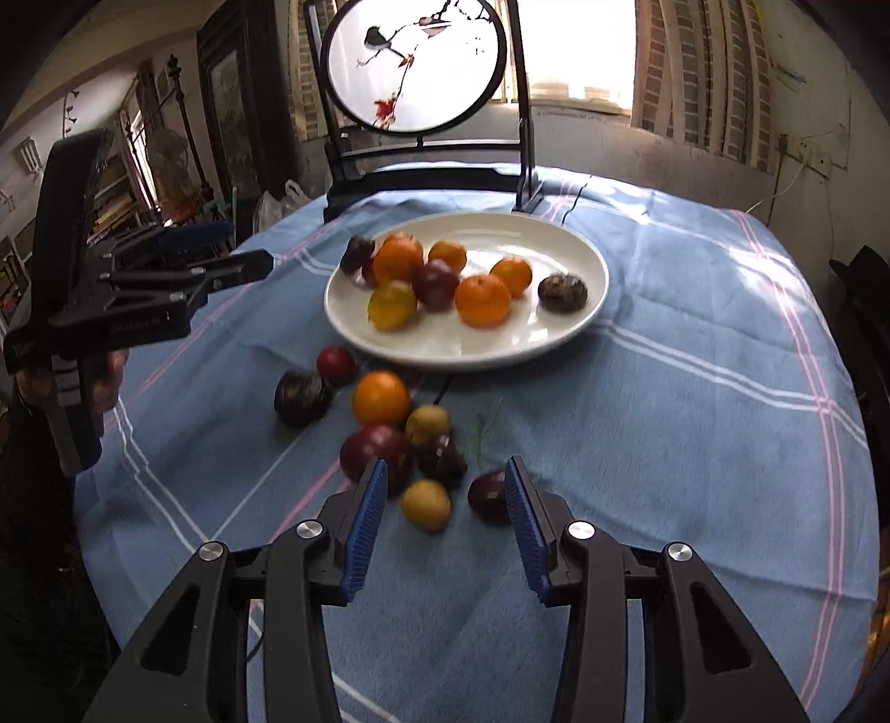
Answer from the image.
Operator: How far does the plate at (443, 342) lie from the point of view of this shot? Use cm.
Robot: Depth: 26.5 centimeters.
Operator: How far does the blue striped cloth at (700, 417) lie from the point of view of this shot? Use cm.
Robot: Depth: 19.2 centimeters.
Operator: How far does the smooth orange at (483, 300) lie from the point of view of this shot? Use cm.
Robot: Depth: 25.4 centimeters.
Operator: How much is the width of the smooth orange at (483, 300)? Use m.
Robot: That'd be about 0.044 meters.
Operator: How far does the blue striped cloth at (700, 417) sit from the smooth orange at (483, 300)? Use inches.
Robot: 7.2 inches
